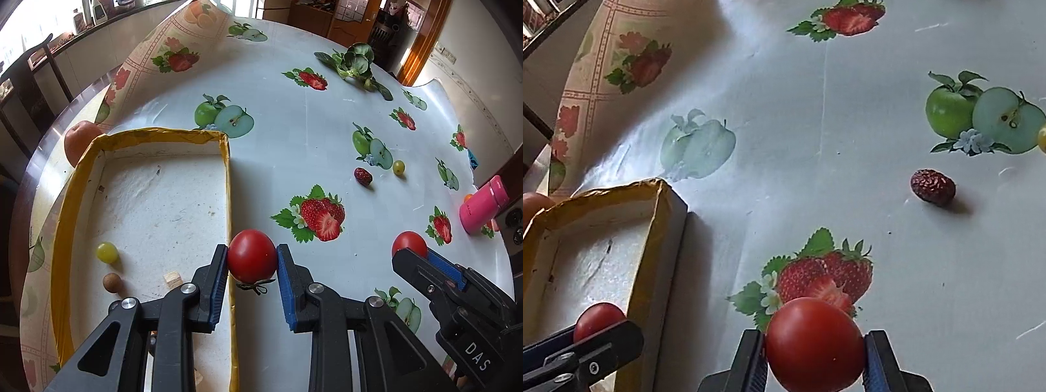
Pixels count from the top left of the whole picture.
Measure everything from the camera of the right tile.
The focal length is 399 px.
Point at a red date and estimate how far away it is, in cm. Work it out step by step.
Position in the image: (932, 186)
Endpoints: (911, 177), (955, 196)
Size in the image = √((955 − 911)² + (196 − 177)²) = 48 px
Actual size ≈ 3.0 cm
Depth = focal length × actual size ÷ size in the image = 399 × 3.0 ÷ 48 = 24.9 cm
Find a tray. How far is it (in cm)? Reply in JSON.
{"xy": [653, 247], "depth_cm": 26.4}
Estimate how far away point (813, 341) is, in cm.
11.0
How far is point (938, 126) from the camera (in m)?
0.269
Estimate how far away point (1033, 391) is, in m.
0.162
